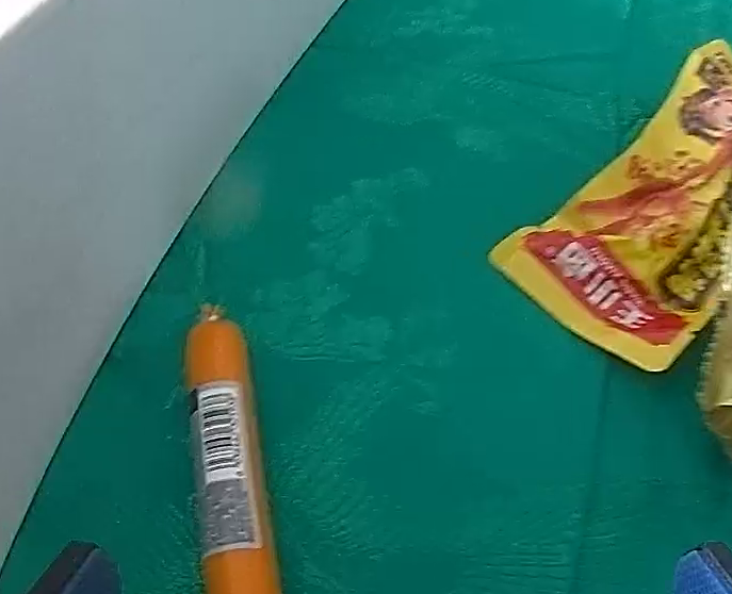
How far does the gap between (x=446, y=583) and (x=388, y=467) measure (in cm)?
3.3

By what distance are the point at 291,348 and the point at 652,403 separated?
104 millimetres

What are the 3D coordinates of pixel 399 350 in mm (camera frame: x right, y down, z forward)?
(9, 15, 182)

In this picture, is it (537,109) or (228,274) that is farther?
(537,109)

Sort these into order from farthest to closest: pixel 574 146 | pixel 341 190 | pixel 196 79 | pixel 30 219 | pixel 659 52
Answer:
pixel 659 52
pixel 574 146
pixel 341 190
pixel 196 79
pixel 30 219

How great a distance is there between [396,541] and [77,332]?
0.315 ft

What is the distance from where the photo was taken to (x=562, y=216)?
0.682ft

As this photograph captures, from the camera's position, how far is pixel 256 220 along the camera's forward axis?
0.21 m

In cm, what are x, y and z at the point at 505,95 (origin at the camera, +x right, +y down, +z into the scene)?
(5.8, -8.6, 26.4)

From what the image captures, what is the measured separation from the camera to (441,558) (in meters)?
0.15

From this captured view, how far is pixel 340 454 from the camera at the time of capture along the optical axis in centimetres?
16.2

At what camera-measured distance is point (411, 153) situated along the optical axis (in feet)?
0.78

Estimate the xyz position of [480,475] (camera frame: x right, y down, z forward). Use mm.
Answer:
(29, 45, 160)

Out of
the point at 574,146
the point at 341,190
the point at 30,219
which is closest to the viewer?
the point at 30,219

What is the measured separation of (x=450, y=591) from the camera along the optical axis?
0.461 ft

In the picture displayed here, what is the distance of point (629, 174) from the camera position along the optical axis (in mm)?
206

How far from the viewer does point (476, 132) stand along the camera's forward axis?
0.808ft

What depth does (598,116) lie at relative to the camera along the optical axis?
0.26 meters

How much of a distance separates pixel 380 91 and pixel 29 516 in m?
0.20

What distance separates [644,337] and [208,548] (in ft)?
0.44

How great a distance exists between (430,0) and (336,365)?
8.97 inches

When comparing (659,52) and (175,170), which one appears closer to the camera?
(175,170)

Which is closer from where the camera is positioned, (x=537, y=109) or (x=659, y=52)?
(x=537, y=109)
